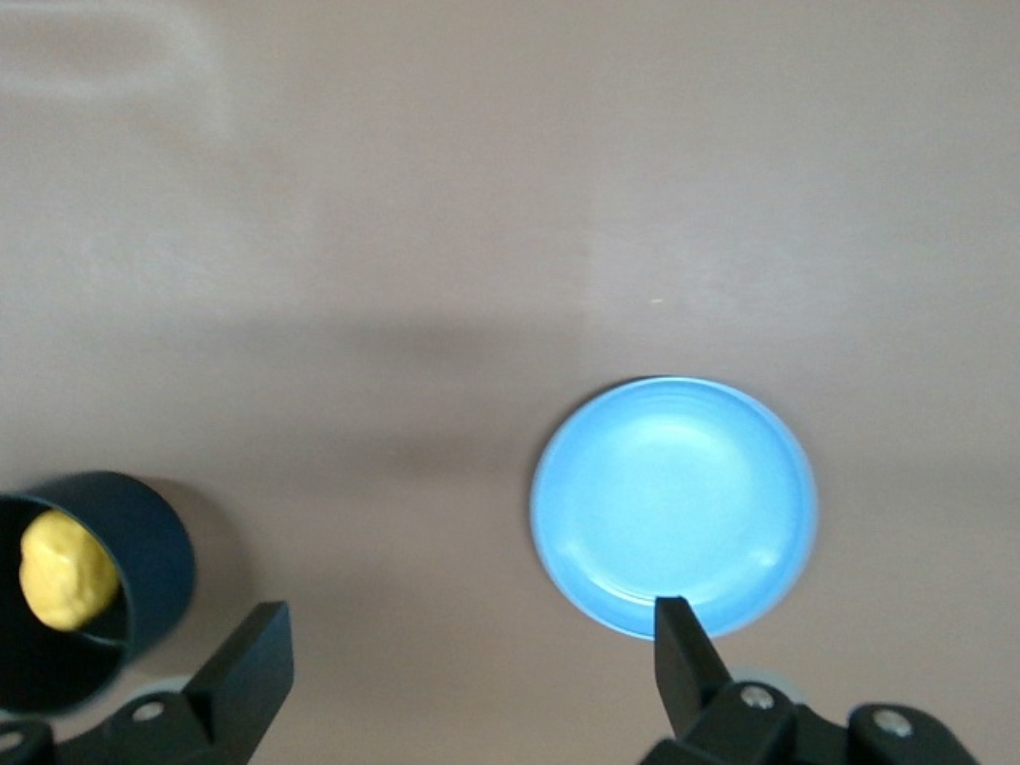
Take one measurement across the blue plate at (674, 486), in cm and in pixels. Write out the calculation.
Actual size ~ 20.1 cm
Edges: (531, 508), (815, 508)
Size in the image = 815 - 531 = 284 px
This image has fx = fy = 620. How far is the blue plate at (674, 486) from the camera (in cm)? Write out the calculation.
Distance = focal length * actual size / size in the image = 620 * 20.1 / 284 = 43.9 cm
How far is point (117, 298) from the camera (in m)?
0.487
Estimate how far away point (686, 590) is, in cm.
46.1
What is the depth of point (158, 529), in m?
0.472
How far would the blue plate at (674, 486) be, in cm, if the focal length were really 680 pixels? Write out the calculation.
Distance = focal length * actual size / size in the image = 680 * 20.1 / 284 = 48.1 cm
